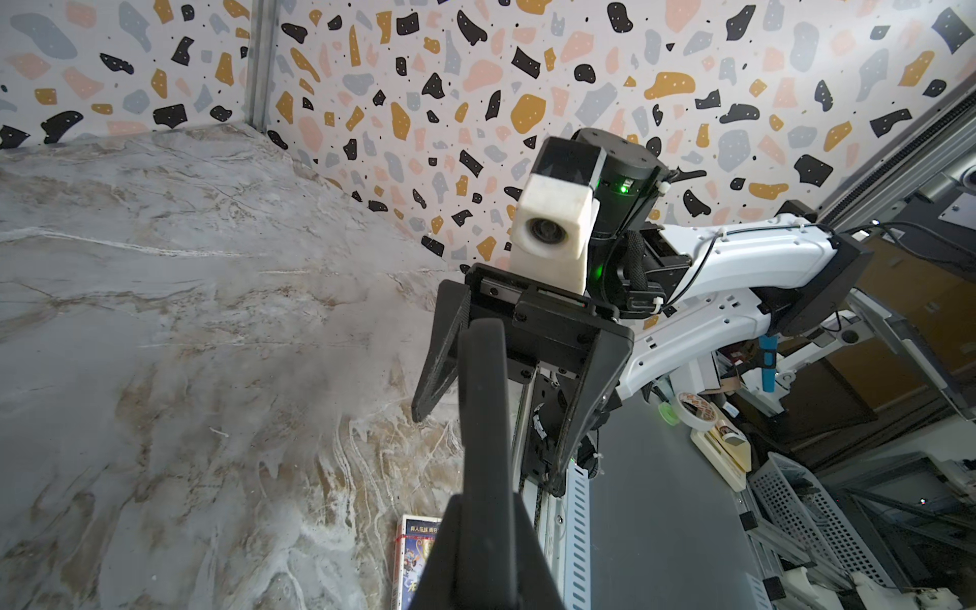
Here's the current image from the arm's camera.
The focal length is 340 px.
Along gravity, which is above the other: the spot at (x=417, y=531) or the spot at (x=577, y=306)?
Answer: the spot at (x=577, y=306)
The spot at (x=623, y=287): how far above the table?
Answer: 11.3 inches
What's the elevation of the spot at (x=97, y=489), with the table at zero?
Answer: 0.0 inches
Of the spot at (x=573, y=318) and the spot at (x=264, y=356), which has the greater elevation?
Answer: the spot at (x=573, y=318)
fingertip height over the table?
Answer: 11.5 inches
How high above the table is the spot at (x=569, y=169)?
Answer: 13.8 inches
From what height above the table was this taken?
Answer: 14.9 inches
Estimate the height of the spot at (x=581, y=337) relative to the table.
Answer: 11.1 inches
